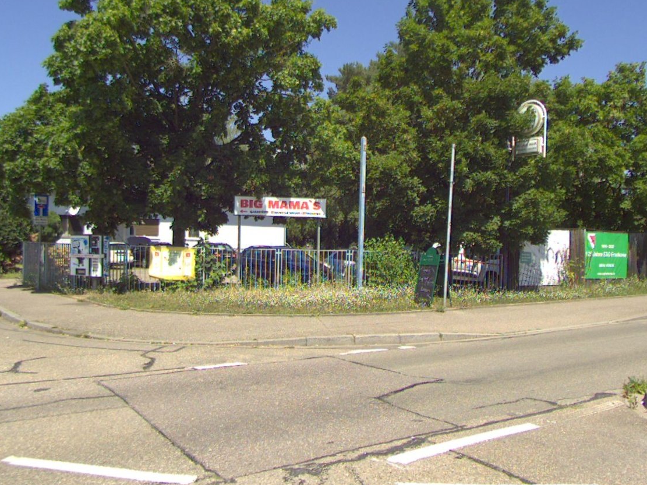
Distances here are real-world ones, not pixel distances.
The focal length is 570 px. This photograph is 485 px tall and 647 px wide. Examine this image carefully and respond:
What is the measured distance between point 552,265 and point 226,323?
12322 millimetres

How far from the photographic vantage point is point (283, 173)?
1546cm

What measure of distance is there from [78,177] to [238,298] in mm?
4647

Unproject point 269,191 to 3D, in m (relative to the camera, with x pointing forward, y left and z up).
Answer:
(17.20, 1.65, 1.48)

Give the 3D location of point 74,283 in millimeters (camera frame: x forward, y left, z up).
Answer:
(15907, 7117, -1128)

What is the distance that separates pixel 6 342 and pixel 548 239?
51.8 ft

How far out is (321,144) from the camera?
53.5 feet

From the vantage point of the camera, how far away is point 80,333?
30.9ft

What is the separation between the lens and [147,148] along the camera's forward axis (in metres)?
14.9

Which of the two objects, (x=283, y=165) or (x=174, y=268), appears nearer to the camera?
(x=174, y=268)

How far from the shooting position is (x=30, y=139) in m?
13.7

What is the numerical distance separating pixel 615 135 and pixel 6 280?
76.2 ft

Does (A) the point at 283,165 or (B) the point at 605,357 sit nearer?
(B) the point at 605,357

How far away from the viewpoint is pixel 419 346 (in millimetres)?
9033

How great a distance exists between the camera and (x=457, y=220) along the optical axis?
16.4 meters

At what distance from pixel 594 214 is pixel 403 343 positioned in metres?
16.5

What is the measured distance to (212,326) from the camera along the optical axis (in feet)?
33.3

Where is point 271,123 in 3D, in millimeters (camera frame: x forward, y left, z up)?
(18591, 1709, 3713)

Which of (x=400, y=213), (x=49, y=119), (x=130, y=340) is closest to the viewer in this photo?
(x=130, y=340)

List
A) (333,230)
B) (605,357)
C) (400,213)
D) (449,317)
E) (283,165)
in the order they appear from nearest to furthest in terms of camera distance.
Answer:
(605,357), (449,317), (283,165), (400,213), (333,230)

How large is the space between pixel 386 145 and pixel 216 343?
32.0 ft

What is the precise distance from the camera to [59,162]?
12.9 m

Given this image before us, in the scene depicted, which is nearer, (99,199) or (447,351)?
(447,351)
